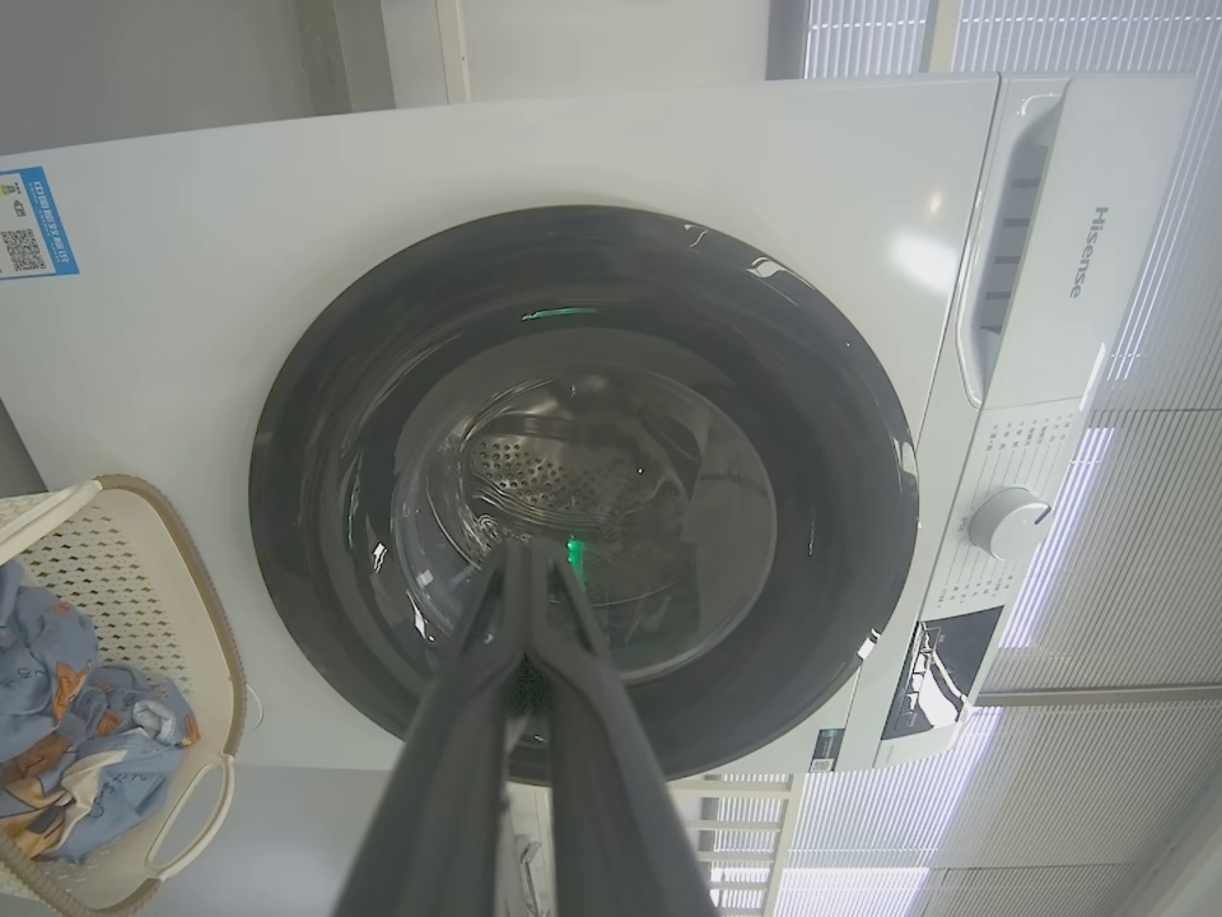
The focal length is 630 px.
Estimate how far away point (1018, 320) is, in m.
0.402
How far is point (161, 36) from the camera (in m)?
0.676
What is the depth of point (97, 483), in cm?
41.6
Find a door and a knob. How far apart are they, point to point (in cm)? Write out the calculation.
Door: pixel (340, 422), depth ≈ 42.4 cm
Knob: pixel (1007, 522), depth ≈ 46.1 cm
Gap across the image ≈ 48.9 cm
Depth gap = 46.1 - 42.4 = 3.7 cm
Straight-line distance = √(gap across the image² + depth gap²) = √(48.9² + 3.7²) = 49.0 cm
